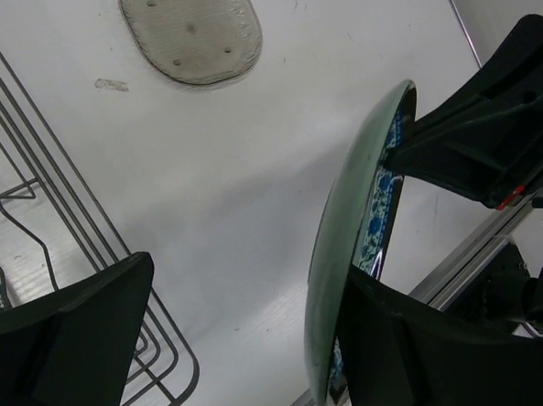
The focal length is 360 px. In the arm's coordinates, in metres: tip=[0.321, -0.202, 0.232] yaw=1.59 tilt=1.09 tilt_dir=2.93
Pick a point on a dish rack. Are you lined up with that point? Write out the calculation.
Dish rack: pixel (42, 226)
Going straight down, the gripper lands at: (153, 271)
Gap right in the picture: about -0.098 m
Gap up in the picture: about 0.037 m
Picture right, in the arm's axes = (cos(yaw), sin(yaw)) = (cos(1.59), sin(1.59)) = (-0.019, 1.000)
Picture up, in the arm's axes = (-sin(yaw), cos(yaw)) = (-1.000, -0.019)
Move = gap right * picture right + gap up * picture up = -0.098 * (-0.019, 1.000) + 0.037 * (-1.000, -0.019) = (-0.035, -0.099) m
New position = tip + move = (0.321, -0.202) + (-0.035, -0.099) = (0.286, -0.301) m
Length of the move = sqrt((-0.035)^2 + (-0.099)^2) = 0.105 m
Lined up (within 0.02 m)? 0.105 >= 0.02, so no
